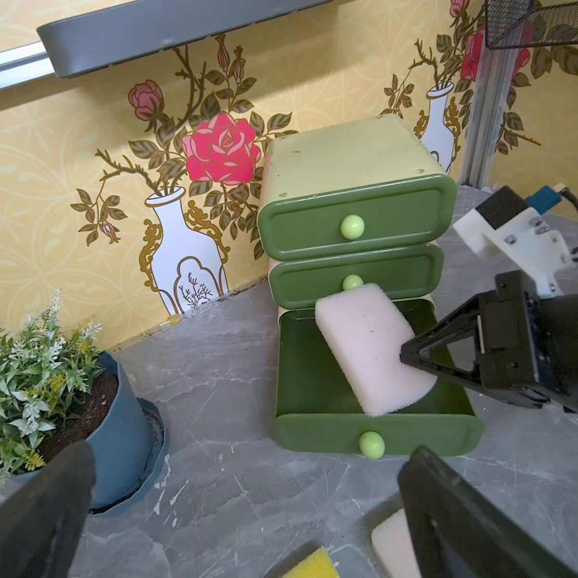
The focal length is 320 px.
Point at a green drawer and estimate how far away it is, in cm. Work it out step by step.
Location: (404, 269)
Endpoints: (270, 288), (441, 268)
Size in pixels = √((441 - 270)² + (288 - 268)²) = 172 px
Actual size ≈ 18.7 cm
Distance = focal length × actual size / size in pixels = 320 × 18.7 / 172 = 34.8 cm
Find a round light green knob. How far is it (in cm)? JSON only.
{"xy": [352, 223], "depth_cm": 32.6}
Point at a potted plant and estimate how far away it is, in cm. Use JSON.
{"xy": [34, 390], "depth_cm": 28.0}
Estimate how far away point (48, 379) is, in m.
0.292
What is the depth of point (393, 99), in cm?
58.8
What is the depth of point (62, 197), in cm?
45.9
